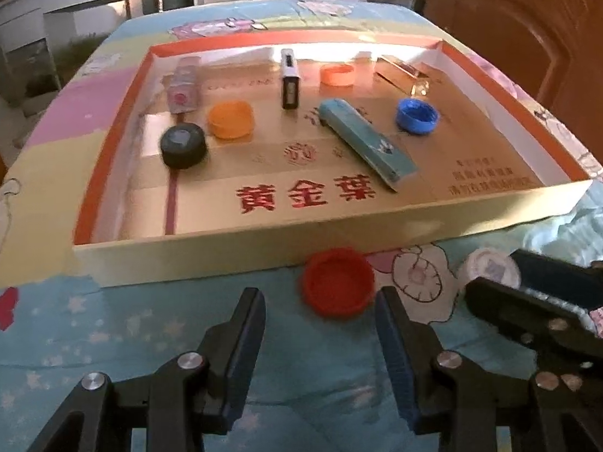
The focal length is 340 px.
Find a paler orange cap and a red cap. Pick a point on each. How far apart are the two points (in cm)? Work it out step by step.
Paler orange cap: at (338, 75), depth: about 26.0 cm
Red cap: at (339, 283), depth: about 14.2 cm
Offset across the image: about 14.2 cm
Depth offset = 26.0 - 14.2 = 11.8 cm
Total distance = sqrt(offset across the image^2 + depth offset^2) = sqrt(14.2^2 + 11.8^2) = 18.5 cm
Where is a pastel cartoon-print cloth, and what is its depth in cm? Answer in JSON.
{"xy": [119, 331], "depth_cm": 12.0}
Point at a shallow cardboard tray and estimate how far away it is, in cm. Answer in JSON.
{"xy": [338, 232], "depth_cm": 14.1}
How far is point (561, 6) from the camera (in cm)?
45.1
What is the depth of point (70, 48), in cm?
128.5
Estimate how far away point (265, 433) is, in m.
0.103
